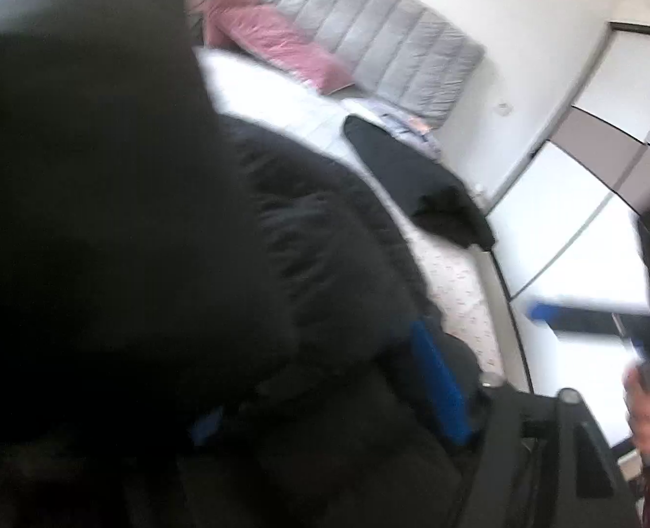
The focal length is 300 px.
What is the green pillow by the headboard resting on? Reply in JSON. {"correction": "The pillow is pink, not green", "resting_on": "bed"}
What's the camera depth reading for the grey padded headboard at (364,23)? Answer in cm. 104.5
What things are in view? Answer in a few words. Bed, headboard, pink pillows, black garments, wardrobe, gripper, part of a hand
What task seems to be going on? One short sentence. Someone seems to be handling or folding dark clothes in a bedroom using grippers.
